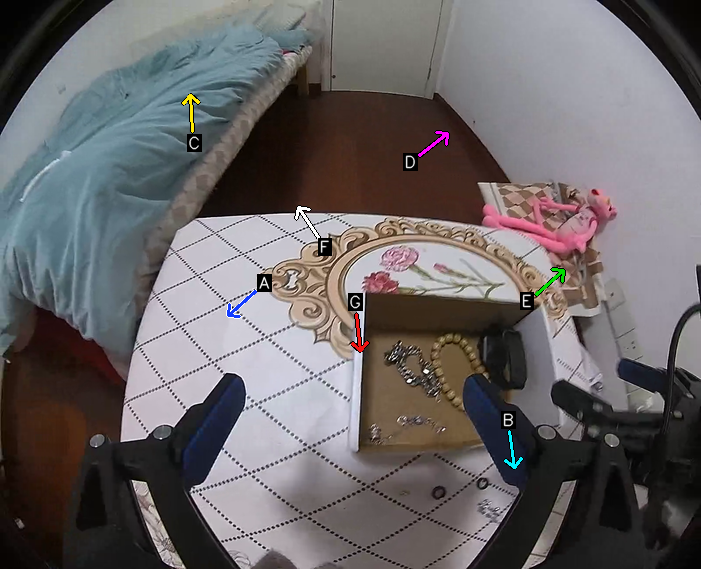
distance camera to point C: 349 millimeters
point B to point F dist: 1029 millimeters
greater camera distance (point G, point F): point F
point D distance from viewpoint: 1428 millimeters
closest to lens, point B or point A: point B
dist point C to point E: 1043 millimeters
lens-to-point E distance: 617 millimeters
